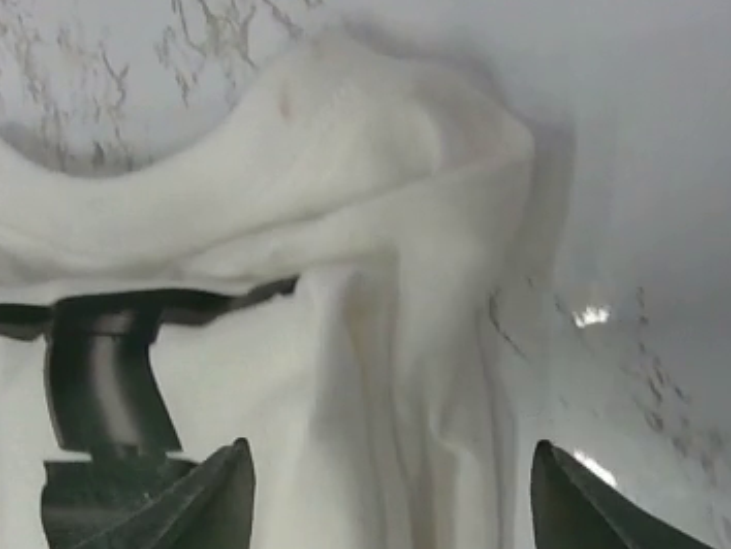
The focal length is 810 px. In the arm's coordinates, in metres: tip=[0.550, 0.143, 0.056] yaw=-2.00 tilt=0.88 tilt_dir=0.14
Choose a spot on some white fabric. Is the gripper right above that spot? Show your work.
White fabric: pixel (366, 176)
Going straight down, the gripper lands at: (470, 431)
Offset right in the image ≈ -0.020 m
Offset up in the image ≈ 0.054 m
Image right, in the arm's axes = (cos(yaw), sin(yaw)) = (cos(-2.00), sin(-2.00)) = (-0.416, -0.909)
Image up, in the arm's axes = (-sin(yaw), cos(yaw)) = (0.909, -0.416)
Move = offset right × image right + offset up × image up = -0.020 × (-0.416, -0.909) + 0.054 × (0.909, -0.416) = (0.057, -0.004) m
Target = tip + move = (0.550, 0.143) + (0.057, -0.004) = (0.607, 0.139) m
Distance to move = √(0.057² + (-0.004)²) = 0.057 m
Lined up (within 0.02 m)? 0.057 ≥ 0.02, so no
